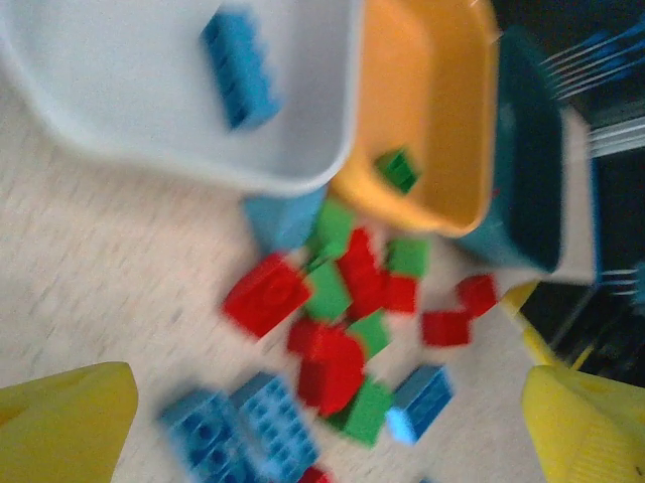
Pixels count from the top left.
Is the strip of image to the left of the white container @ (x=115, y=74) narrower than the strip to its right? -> yes
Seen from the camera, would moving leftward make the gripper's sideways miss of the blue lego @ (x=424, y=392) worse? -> yes
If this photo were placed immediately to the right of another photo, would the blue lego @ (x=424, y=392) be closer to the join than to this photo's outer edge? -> no
